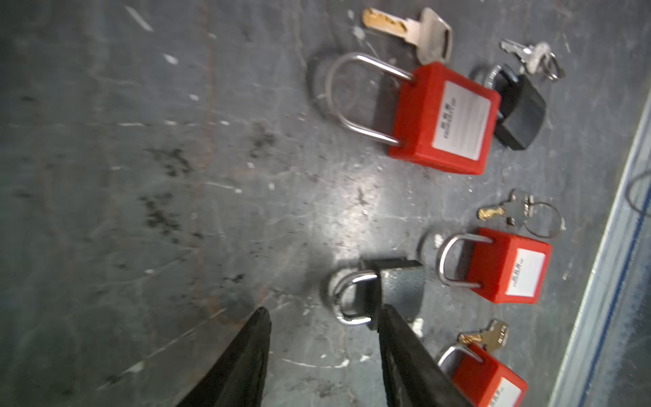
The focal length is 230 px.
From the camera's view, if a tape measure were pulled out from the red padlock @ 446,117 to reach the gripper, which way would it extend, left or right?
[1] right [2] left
[2]
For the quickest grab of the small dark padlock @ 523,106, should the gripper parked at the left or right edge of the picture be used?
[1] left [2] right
[2]
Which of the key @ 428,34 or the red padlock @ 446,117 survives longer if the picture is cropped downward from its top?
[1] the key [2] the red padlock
[2]
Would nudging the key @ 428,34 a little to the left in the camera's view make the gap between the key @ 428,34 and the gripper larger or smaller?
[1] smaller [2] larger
[1]
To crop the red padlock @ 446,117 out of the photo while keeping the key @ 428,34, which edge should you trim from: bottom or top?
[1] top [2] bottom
[2]
